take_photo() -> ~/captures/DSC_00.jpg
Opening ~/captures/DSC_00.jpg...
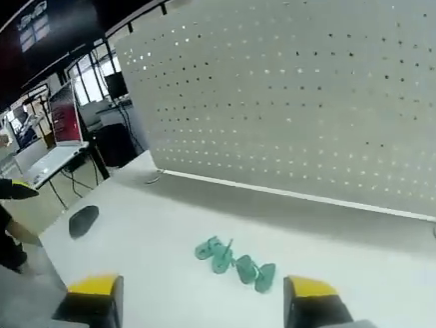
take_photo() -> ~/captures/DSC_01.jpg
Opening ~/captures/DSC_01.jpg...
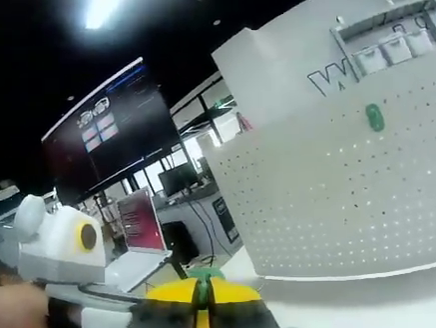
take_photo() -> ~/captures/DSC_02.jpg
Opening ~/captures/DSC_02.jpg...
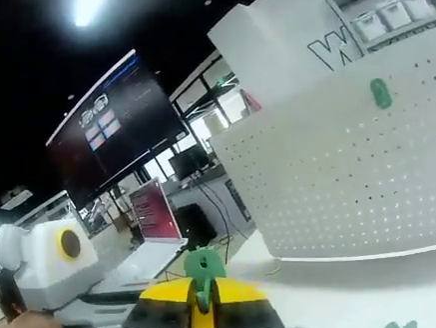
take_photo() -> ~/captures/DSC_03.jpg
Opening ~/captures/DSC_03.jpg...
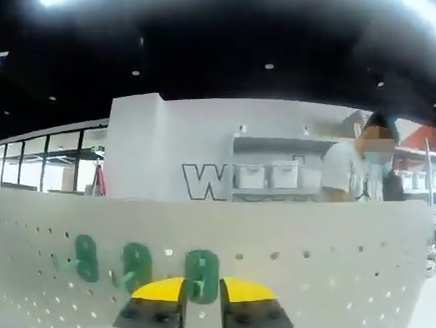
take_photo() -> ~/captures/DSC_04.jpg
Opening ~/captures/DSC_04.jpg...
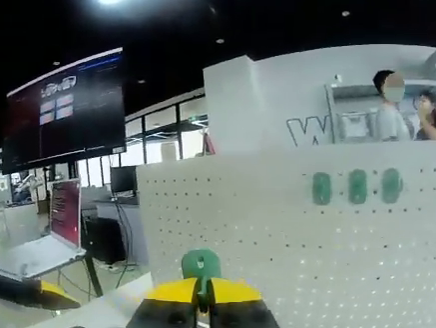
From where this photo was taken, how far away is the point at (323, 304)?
Approximately 25.0 centimeters.
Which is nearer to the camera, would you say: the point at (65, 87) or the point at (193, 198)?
The point at (193, 198), by the look of it.
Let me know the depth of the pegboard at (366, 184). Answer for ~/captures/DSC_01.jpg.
I'd say 29.2 centimeters.
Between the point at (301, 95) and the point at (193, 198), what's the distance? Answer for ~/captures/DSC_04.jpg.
About 267.3 centimeters, straight-line.
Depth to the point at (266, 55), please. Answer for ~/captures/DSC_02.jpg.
About 245.9 centimeters.
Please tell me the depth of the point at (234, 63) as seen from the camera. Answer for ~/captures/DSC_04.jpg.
The point at (234, 63) sits about 281.0 centimeters away.
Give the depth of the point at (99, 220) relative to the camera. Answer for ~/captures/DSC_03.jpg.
Looks like 15.0 centimeters.
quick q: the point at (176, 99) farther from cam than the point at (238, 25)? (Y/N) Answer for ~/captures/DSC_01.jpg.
Y.
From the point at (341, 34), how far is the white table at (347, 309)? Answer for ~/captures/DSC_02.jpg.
Roughly 277.1 centimeters.
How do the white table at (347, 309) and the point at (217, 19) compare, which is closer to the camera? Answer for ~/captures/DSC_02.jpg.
That would be the white table at (347, 309).
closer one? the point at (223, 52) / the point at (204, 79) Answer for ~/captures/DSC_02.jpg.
Should be the point at (223, 52).
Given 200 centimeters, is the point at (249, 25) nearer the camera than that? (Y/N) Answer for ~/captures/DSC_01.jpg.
N.
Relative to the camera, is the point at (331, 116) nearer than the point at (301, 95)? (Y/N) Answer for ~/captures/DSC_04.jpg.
Y.
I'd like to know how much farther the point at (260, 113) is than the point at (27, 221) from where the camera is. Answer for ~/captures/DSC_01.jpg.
Close to 270.4 centimeters.
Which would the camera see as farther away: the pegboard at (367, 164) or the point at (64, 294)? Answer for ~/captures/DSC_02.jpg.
My answer is the pegboard at (367, 164).
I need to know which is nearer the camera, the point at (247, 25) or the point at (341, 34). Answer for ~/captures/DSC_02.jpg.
The point at (341, 34) is the nearer one.
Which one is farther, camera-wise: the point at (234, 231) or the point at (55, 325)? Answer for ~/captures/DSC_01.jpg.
the point at (234, 231)
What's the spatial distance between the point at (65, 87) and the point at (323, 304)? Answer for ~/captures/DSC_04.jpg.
Approximately 89.5 centimeters.
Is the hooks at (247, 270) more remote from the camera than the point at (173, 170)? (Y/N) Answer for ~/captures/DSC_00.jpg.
N.
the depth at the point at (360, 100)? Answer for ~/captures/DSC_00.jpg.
I'd say 23.6 centimeters.
